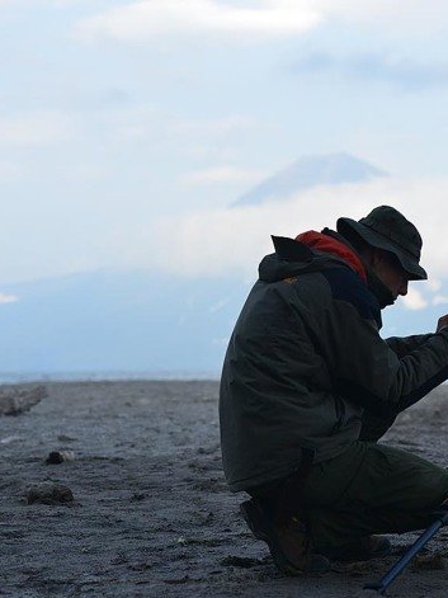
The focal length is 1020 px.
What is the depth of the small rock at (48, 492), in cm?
707.4
